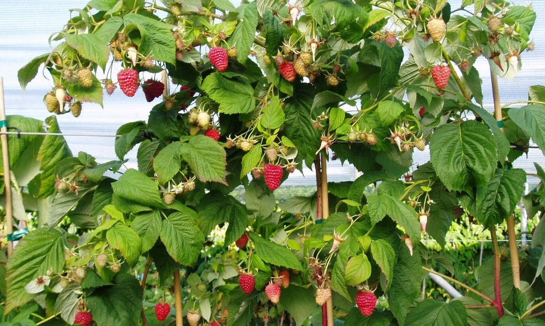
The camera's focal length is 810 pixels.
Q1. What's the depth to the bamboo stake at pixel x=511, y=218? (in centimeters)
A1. About 107.9 centimeters.

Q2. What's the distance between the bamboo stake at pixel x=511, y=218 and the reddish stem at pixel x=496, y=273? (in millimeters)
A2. About 79 millimeters apart.

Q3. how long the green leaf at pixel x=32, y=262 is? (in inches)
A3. Best guess, 4.8 inches.

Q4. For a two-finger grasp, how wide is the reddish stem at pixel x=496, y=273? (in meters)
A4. Looks like 0.007 meters.

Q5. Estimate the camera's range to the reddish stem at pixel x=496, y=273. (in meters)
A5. Depth: 1.093 meters.

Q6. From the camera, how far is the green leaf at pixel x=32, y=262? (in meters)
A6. Estimated at 1.019 meters.

